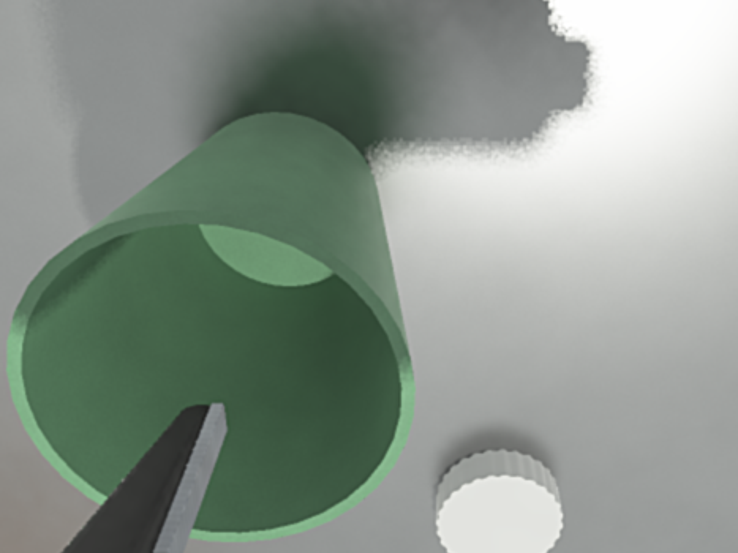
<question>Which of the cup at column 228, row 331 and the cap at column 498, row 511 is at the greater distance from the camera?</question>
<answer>My answer is the cap.</answer>
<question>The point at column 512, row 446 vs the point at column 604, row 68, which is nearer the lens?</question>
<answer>The point at column 604, row 68 is closer.</answer>
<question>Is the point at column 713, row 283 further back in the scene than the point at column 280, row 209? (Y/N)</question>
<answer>Y.</answer>
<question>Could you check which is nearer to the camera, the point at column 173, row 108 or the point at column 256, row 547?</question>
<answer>The point at column 173, row 108 is closest.</answer>
